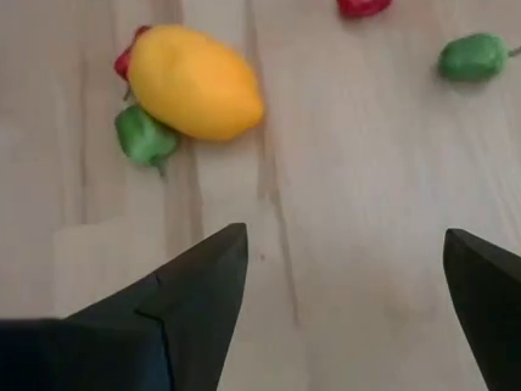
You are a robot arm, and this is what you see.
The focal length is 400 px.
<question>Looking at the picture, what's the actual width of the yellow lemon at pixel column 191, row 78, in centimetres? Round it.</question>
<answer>Approximately 5 cm.</answer>
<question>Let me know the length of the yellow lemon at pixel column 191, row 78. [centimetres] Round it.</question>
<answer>I make the yellow lemon at pixel column 191, row 78 about 7 cm.</answer>
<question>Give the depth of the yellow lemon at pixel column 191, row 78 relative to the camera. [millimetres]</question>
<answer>Close to 196 mm.</answer>
